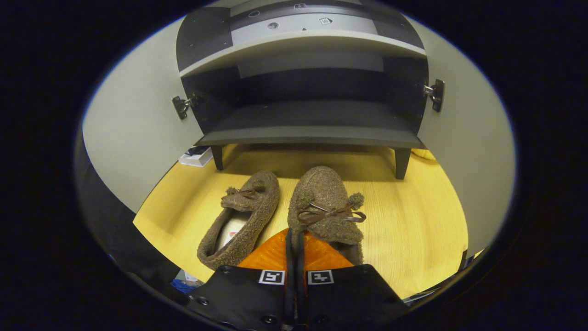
1. I want to know how far the white box seen at (197, 156) is from the open shoe cabinet seen at (303, 133). Write numbers in words.
Fourteen inches.
2. When you look at this picture and think about how far things are from the camera, which would you say is nearer, the open shoe cabinet seen at (303, 133) or pixel (264, 274)?
Pixel (264, 274).
3. The white box seen at (197, 156) — depth? Write numbers in words.
Fifteen inches.
4. distance camera pixel (320, 98)
Write numbers in words.
Sixteen inches.
5. What's the depth of pixel (400, 141) in this frame? Write numbers in words.
Seven inches.
